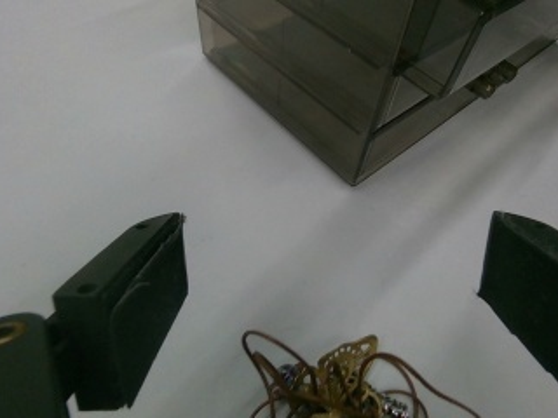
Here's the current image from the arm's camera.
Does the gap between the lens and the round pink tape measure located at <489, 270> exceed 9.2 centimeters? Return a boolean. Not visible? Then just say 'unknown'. unknown
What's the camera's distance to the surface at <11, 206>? ~17.8 centimeters.
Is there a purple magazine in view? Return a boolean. False
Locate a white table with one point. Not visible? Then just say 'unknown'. <60, 112>
